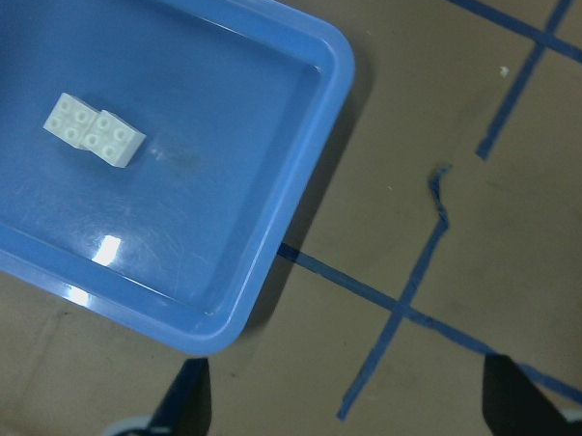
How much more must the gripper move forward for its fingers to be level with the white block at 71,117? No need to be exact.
To be level with the white block at 71,117, the gripper must still advance 20 cm.
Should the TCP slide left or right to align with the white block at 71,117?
To line up with the white block at 71,117, the gripper must shift left.
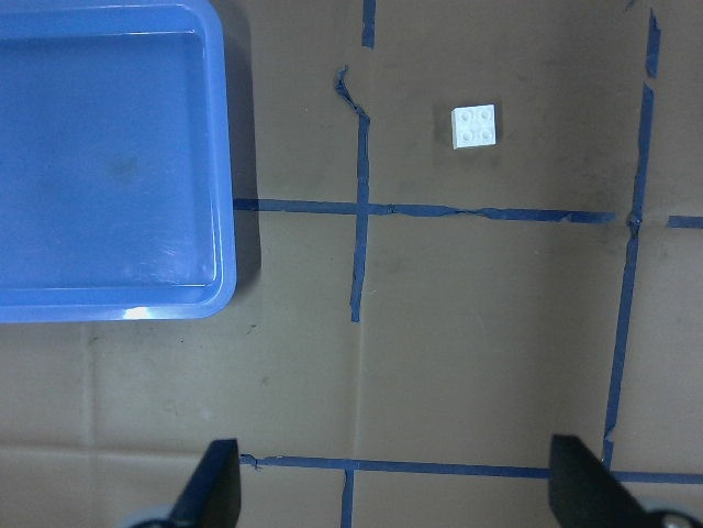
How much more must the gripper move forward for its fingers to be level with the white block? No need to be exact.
To be level with the white block, the gripper must still advance 27 cm.
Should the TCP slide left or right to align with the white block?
To line up with the white block, the gripper must shift right.
